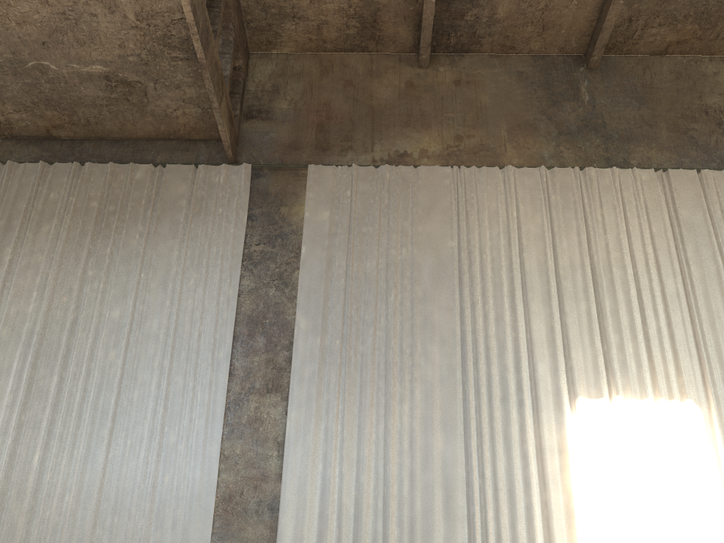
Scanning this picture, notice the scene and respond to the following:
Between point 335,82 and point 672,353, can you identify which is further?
point 335,82

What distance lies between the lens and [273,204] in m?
11.3

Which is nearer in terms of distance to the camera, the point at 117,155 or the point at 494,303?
the point at 494,303

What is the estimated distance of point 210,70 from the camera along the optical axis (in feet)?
33.1

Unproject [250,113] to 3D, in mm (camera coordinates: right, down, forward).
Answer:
(-2041, -2875, 12351)

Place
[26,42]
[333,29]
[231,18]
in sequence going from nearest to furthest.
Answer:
[26,42] < [231,18] < [333,29]

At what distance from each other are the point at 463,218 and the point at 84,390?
6.48 metres

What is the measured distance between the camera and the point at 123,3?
9.74 m

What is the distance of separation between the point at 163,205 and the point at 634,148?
8.28 meters

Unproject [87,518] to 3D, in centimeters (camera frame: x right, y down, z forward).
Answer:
(-372, 332, 837)

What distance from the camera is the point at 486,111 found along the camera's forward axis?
12303 mm

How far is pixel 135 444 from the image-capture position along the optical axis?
8898 millimetres

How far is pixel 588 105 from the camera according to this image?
1236 cm

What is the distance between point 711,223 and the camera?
35.4 ft

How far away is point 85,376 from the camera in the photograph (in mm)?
9439

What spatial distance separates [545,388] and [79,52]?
28.6 feet

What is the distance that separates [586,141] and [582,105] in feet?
2.80

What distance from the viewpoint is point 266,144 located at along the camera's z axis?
39.2 feet

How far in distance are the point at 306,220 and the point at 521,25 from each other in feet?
18.2

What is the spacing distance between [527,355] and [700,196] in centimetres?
430

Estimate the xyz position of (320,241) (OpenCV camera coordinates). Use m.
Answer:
(-0.67, -0.48, 10.65)

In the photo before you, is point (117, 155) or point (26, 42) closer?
point (26, 42)

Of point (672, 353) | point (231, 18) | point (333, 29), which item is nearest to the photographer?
point (672, 353)
